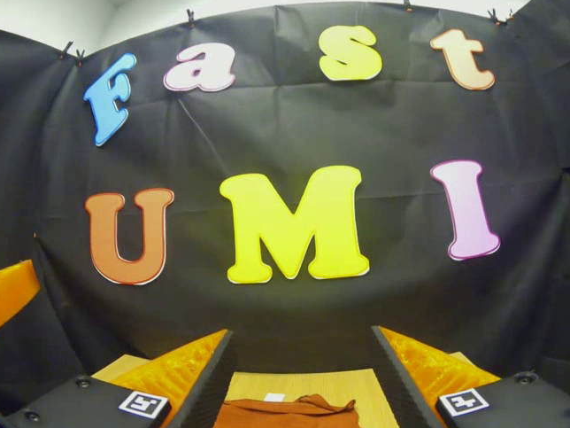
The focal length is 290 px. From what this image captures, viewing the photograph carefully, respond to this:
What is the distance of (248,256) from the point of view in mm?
705

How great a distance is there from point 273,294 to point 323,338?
0.191 metres

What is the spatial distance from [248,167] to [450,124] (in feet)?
1.960

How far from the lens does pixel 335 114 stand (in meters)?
0.727

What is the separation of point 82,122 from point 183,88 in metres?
0.417

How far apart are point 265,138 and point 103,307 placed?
0.743 m

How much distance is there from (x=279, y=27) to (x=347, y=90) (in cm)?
35.3

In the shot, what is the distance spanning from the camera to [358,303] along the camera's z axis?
65.6 cm

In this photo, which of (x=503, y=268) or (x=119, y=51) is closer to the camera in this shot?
(x=503, y=268)

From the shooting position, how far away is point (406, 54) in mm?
737

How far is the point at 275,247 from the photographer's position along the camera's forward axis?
700 mm

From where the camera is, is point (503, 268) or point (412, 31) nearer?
point (503, 268)

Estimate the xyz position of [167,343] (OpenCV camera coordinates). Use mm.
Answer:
(-332, 407, 673)

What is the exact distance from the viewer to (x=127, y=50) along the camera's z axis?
0.790 metres

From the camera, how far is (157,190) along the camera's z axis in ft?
2.333

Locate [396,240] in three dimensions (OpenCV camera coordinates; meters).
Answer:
(0.277, 0.076, 0.668)

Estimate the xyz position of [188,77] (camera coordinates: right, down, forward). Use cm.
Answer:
(-30.0, -46.4, 73.8)

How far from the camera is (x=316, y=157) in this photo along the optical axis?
0.716m

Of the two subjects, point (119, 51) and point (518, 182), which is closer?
point (518, 182)

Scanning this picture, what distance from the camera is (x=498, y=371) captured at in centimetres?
58.2

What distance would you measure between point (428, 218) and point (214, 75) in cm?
75.2
